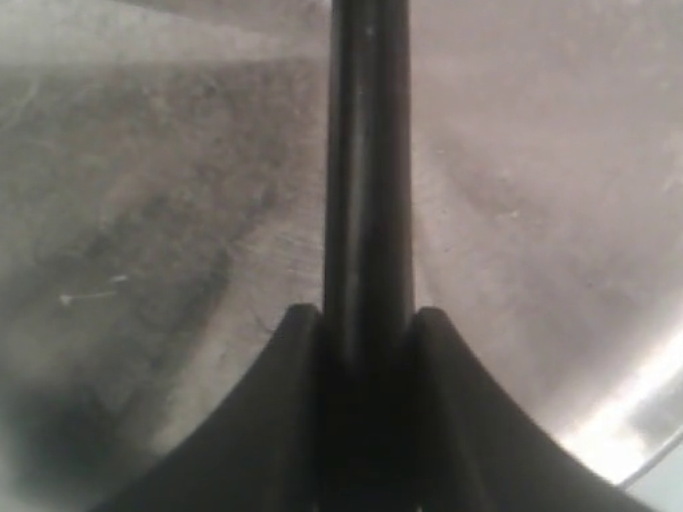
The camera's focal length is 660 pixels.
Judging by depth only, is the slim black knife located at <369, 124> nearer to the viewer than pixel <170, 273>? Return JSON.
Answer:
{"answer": true}
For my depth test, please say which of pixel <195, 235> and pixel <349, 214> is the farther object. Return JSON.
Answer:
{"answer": "pixel <195, 235>"}
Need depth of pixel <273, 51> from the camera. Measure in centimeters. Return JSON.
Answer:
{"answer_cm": 14.7}
